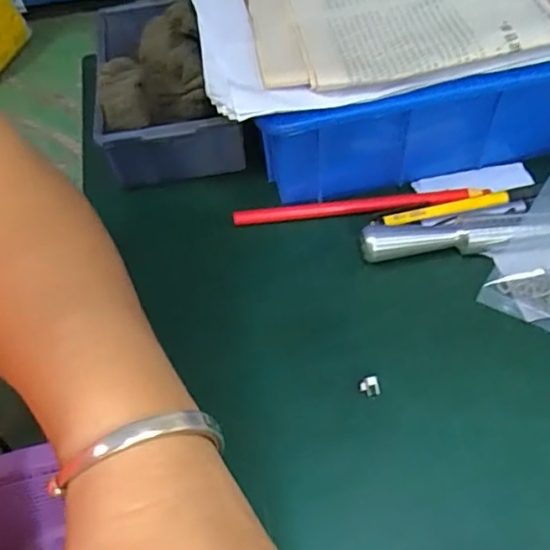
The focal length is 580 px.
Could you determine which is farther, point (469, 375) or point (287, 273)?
point (287, 273)

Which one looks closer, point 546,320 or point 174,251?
point 546,320

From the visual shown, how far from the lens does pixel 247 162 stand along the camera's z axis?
40.0 centimetres

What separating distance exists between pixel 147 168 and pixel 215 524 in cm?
27.9

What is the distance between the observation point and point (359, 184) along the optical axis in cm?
37.7

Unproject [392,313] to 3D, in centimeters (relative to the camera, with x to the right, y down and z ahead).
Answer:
(7.0, 2.3, 34.1)

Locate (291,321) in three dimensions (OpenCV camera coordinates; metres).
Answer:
(0.010, 0.028, 0.349)

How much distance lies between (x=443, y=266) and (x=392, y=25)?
0.14 meters

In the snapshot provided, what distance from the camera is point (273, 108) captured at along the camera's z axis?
307mm

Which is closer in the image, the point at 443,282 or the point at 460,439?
the point at 460,439

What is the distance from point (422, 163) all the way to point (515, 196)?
0.06m

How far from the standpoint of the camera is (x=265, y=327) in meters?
0.35

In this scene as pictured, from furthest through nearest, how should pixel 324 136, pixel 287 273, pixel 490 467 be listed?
pixel 287 273
pixel 324 136
pixel 490 467

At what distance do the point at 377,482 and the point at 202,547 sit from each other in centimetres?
16.5

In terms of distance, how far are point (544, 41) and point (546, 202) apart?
93 millimetres

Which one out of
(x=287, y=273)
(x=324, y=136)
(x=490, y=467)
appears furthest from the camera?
(x=287, y=273)

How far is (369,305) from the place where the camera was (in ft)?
1.13

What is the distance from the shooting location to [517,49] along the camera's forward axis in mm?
301

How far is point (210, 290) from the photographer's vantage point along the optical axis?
374mm

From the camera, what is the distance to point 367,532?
279mm

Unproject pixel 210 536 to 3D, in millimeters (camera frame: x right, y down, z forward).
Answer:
(-17, 68, 150)

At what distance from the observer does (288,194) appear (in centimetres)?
37.3

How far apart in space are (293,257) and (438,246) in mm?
89
